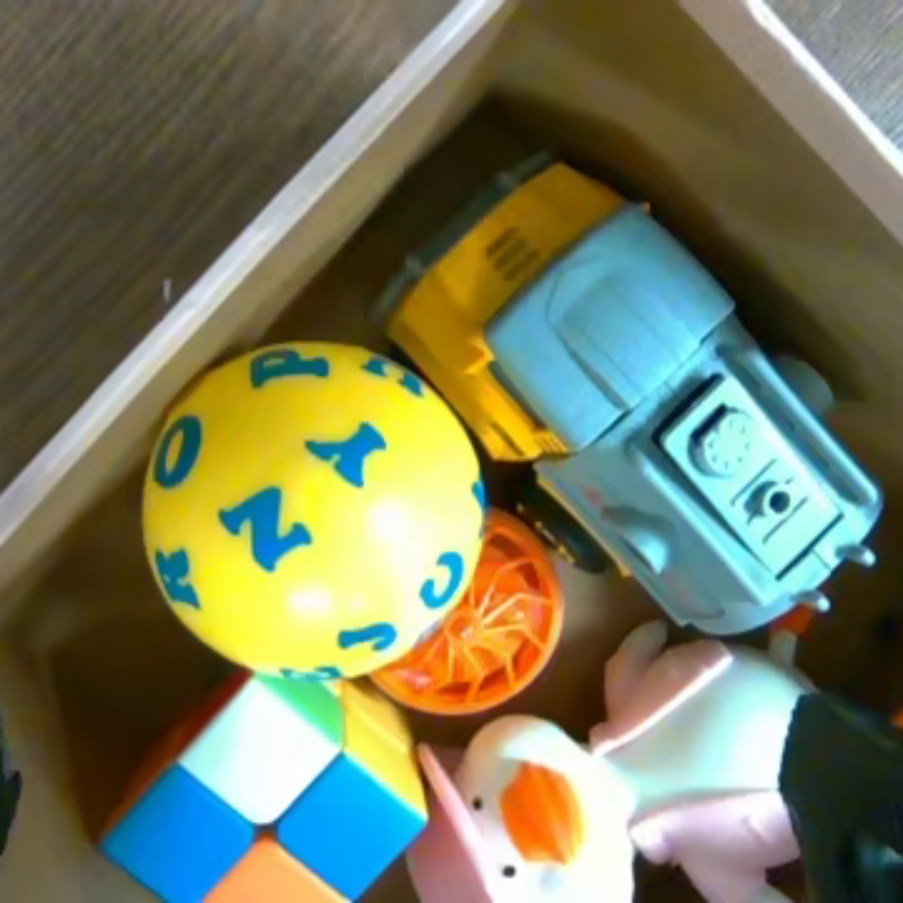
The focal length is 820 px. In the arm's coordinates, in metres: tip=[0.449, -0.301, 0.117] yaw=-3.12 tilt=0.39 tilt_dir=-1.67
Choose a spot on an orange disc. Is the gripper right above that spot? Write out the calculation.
Orange disc: at (480, 660)
Spot straight below the gripper: (387, 631)
Offset right in the picture ≈ 0.024 m
Offset up in the picture ≈ -0.023 m
Picture right, in the arm's axes = (cos(yaw), sin(yaw)) = (cos(-3.12), sin(-3.12)) = (-1.000, -0.022)
Picture up, in the arm's axes = (-sin(yaw), cos(yaw)) = (0.022, -1.000)
Move = offset right · picture right + offset up · picture up = 0.024 · (-1.000, -0.022) + (-0.023) · (0.022, -1.000) = (-0.025, 0.022) m
New position = tip + move = (0.449, -0.301) + (-0.025, 0.022) = (0.424, -0.279) m
Length of the move = √((-0.025)² + 0.022²) = 0.033 m
Lined up (within 0.02 m)? 0.033 ≥ 0.02, so no
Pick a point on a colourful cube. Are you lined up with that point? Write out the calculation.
Colourful cube: at (294, 751)
Spot straight below the gripper: (387, 631)
Offset right in the picture ≈ -0.019 m
Offset up in the picture ≈ -0.033 m
Picture right, in the arm's axes = (cos(yaw), sin(yaw)) = (cos(-3.12), sin(-3.12)) = (-1.000, -0.022)
Picture up, in the arm's axes = (-sin(yaw), cos(yaw)) = (0.022, -1.000)
Move = offset right · picture right + offset up · picture up = -0.019 · (-1.000, -0.022) + (-0.033) · (0.022, -1.000) = (0.018, 0.033) m
New position = tip + move = (0.449, -0.301) + (0.018, 0.033) = (0.467, -0.268) m
Length of the move = √(0.018² + 0.033²) = 0.038 m
Lined up (within 0.02 m)? 0.038 ≥ 0.02, so no
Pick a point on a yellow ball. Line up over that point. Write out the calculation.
Yellow ball: at (312, 492)
Spot straight below the gripper: (387, 631)
Offset right in the picture ≈ -0.012 m
Offset up in the picture ≈ 0.024 m
Picture right, in the arm's axes = (cos(yaw), sin(yaw)) = (cos(-3.12), sin(-3.12)) = (-1.000, -0.022)
Picture up, in the arm's axes = (-sin(yaw), cos(yaw)) = (0.022, -1.000)
Move = offset right · picture right + offset up · picture up = -0.012 · (-1.000, -0.022) + 0.024 · (0.022, -1.000) = (0.013, -0.024) m
New position = tip + move = (0.449, -0.301) + (0.013, -0.024) = (0.462, -0.325) m
Length of the move = √(0.013² + (-0.024)²) = 0.027 m
Lined up to begin with (within 0.02 m)? 0.027 ≥ 0.02, so no
